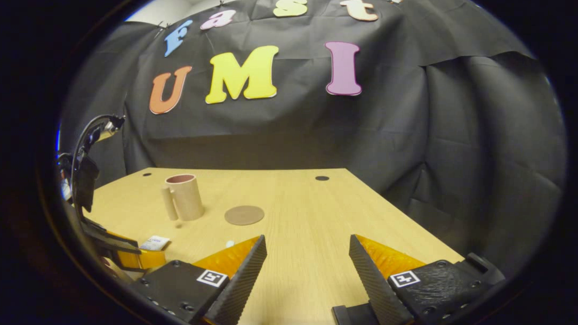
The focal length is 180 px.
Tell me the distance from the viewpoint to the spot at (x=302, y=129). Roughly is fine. 71 cm
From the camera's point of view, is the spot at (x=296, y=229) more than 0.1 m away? yes
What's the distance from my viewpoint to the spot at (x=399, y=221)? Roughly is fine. 28 cm
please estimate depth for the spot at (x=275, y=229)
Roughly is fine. 30 cm
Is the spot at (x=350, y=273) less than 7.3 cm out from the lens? no
